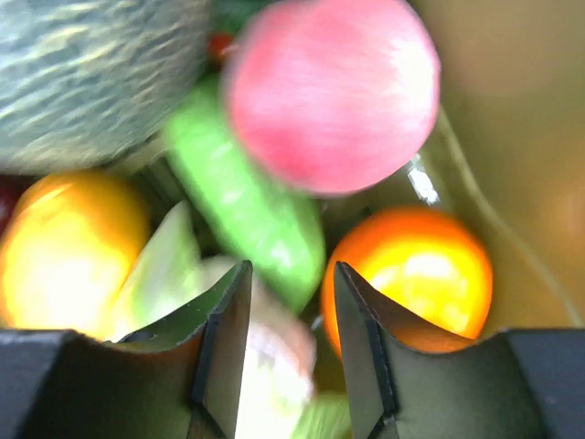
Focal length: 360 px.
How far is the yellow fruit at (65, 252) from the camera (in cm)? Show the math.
True size ~ 5.7 cm
Edge pixels: (8, 229), (126, 278)
Size in pixels = sqrt((126 - 8)**2 + (278 - 229)**2) = 128 px
Depth = focal length * true size / size in pixels = 360 * 5.7 / 128 = 16.0 cm
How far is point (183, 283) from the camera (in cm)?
15.4
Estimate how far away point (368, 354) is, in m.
0.079
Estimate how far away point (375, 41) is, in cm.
12.0
